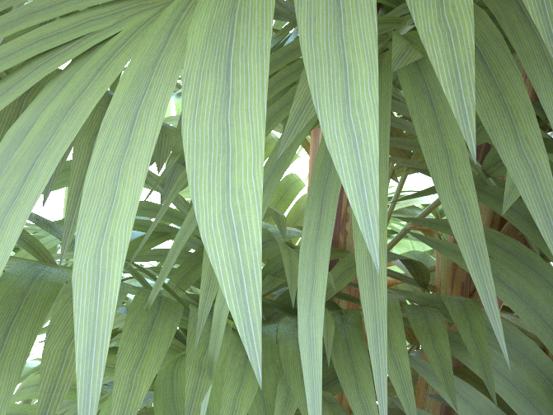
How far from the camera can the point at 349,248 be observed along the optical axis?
0.38 meters

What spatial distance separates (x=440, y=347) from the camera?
0.28 m

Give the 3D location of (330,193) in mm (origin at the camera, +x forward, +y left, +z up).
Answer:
(206, -15, 4)

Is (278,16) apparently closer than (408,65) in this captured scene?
No

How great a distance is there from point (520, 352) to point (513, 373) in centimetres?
1

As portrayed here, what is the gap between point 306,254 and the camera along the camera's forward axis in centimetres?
20

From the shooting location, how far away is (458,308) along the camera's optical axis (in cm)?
31

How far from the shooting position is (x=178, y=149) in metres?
0.26

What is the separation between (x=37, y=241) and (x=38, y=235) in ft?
0.42

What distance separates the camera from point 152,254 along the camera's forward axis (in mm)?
360

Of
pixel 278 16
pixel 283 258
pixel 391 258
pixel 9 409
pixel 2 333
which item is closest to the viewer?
pixel 2 333

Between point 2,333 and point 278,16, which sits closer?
point 2,333

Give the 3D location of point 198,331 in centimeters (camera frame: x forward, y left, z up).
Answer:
(22, 2, -4)

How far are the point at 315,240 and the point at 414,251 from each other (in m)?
0.38

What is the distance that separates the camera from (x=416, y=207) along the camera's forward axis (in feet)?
1.81

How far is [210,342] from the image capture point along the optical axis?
0.71ft

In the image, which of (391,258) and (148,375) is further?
(391,258)

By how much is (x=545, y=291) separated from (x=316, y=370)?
16 centimetres

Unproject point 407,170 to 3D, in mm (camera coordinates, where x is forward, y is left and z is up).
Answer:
(446, -79, 22)

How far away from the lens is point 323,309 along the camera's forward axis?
0.65ft

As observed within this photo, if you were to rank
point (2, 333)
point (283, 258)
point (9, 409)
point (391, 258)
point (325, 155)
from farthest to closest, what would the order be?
point (391, 258)
point (9, 409)
point (283, 258)
point (325, 155)
point (2, 333)

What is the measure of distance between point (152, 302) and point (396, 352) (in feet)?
0.32

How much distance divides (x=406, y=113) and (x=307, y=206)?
0.16m
